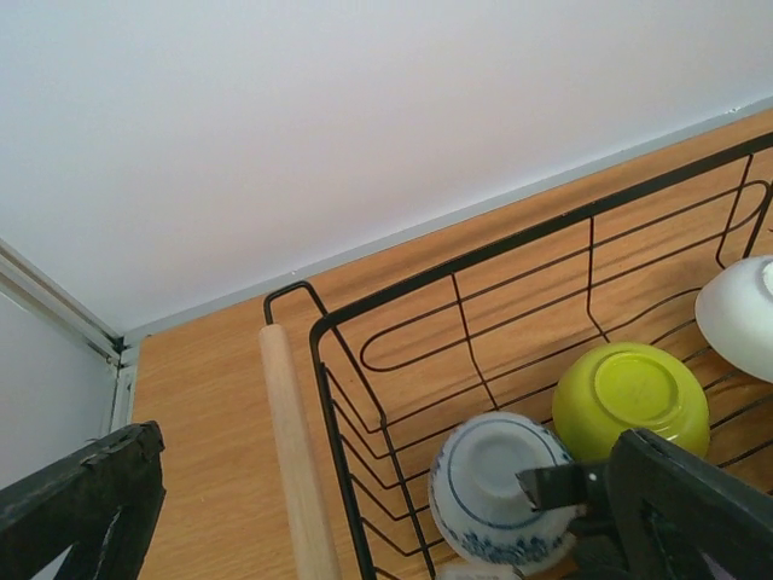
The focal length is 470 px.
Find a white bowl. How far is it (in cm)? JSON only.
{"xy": [733, 305], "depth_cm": 36.2}
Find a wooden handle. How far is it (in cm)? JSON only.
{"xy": [315, 558], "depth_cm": 20.5}
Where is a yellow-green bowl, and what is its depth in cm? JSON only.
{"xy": [623, 386], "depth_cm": 34.3}
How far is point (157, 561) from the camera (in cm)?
42.0
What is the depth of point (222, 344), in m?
0.563
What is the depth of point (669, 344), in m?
0.428
